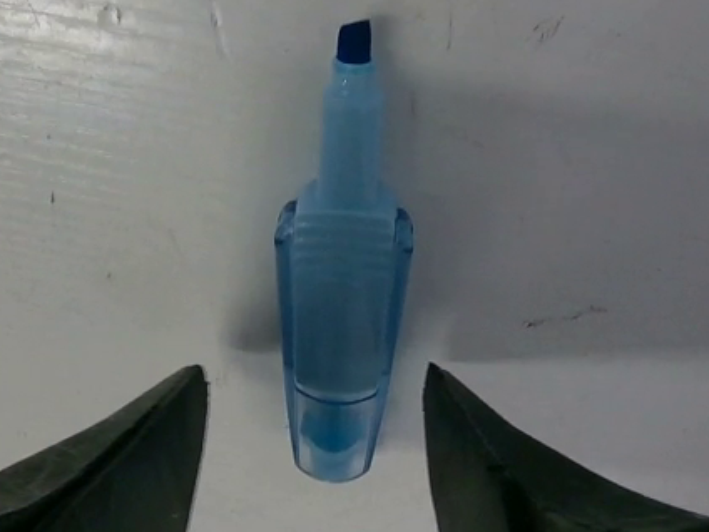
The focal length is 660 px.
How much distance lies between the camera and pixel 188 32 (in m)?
0.11

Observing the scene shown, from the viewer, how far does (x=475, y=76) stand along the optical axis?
0.12 meters

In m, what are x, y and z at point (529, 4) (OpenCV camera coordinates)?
(0.028, -0.042, 0.107)

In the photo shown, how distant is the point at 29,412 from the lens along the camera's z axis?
176 mm

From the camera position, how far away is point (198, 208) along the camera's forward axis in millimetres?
133

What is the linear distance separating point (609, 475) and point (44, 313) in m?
0.16

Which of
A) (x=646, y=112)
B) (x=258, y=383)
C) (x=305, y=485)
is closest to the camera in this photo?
(x=646, y=112)

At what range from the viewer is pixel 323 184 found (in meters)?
0.12

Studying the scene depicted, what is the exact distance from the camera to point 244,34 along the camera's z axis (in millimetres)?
111

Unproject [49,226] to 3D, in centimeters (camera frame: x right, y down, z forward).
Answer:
(-6.5, -0.8, 13.7)

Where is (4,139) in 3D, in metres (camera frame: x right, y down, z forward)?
(-0.067, -0.024, 0.125)

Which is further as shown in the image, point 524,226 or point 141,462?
point 524,226

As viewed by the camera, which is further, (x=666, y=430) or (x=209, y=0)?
(x=666, y=430)

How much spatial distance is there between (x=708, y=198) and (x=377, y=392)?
78 millimetres

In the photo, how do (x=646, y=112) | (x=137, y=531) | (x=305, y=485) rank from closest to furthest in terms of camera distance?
(x=137, y=531)
(x=646, y=112)
(x=305, y=485)

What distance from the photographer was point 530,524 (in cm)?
6.8

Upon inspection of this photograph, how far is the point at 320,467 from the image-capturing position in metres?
0.16

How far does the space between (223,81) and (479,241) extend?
0.06 meters

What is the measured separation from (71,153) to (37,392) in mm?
77

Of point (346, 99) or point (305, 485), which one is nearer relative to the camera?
point (346, 99)

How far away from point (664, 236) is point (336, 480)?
0.318 feet

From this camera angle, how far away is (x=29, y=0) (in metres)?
0.11

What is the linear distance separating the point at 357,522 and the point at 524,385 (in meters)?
0.08
